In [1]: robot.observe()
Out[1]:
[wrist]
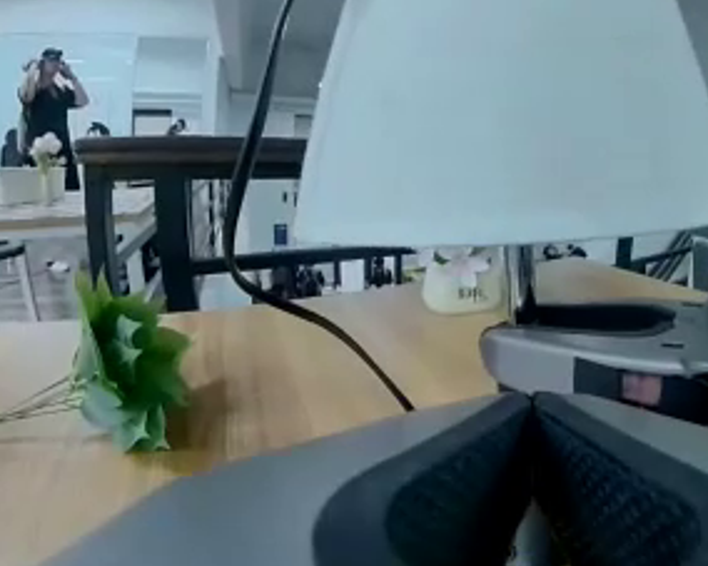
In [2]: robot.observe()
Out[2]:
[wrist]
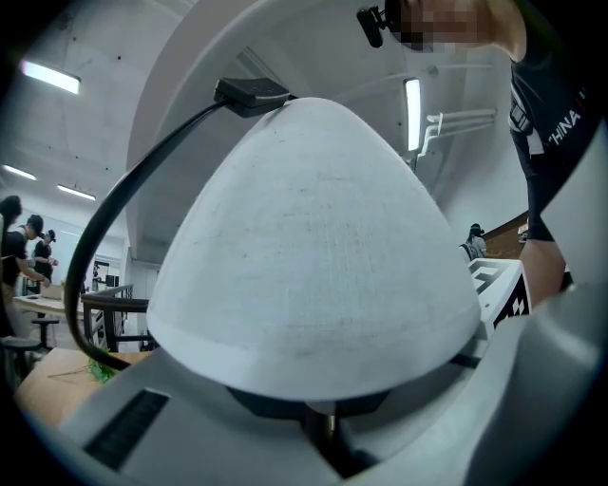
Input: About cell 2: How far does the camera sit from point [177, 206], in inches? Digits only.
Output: 138.0
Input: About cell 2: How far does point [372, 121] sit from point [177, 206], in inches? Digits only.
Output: 209.9
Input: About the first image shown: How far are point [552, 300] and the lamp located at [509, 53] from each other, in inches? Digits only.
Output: 23.2
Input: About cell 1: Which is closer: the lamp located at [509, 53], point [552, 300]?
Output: lamp located at [509, 53]
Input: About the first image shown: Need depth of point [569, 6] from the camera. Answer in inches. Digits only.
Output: 3.9
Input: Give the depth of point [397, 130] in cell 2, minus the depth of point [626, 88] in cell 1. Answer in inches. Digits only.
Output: 71.6
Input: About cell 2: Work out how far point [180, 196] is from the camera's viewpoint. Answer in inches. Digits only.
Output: 128.2
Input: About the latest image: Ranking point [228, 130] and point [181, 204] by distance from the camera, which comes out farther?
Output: point [181, 204]
